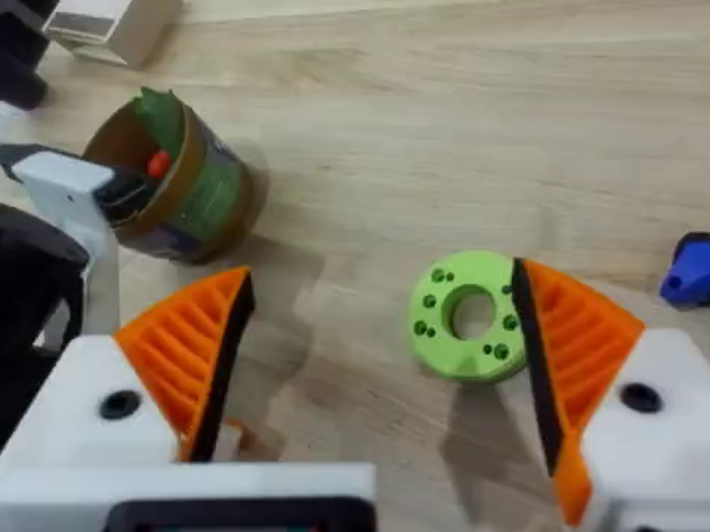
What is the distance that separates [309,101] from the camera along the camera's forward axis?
53.8cm

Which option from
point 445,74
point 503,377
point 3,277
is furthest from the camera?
point 445,74

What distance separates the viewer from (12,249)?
27.7 cm

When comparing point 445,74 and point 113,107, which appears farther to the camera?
point 113,107

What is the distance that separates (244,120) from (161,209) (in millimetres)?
183

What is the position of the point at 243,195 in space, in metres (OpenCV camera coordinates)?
(-0.104, -0.066, 0.503)

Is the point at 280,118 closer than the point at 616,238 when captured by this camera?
No

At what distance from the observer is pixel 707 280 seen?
0.929 feet

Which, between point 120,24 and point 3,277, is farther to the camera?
point 120,24

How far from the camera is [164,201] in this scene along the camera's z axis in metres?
0.431

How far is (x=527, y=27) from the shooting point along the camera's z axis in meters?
0.445

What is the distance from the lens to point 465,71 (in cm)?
45.9

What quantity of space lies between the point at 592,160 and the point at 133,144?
1.371ft

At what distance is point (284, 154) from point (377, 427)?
280mm

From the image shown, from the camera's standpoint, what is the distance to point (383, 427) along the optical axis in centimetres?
37.5

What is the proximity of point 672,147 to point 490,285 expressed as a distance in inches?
5.99

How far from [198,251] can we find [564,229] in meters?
0.312

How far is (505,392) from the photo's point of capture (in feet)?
1.132

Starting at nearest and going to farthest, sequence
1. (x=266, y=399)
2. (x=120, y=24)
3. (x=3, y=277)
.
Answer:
1. (x=3, y=277)
2. (x=266, y=399)
3. (x=120, y=24)

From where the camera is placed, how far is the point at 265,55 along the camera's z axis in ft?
1.978

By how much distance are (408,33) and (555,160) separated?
21.1 centimetres

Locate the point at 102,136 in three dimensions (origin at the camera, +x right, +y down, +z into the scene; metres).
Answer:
(-0.241, -0.124, 0.520)

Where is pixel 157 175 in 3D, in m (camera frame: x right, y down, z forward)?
(-0.184, -0.085, 0.508)
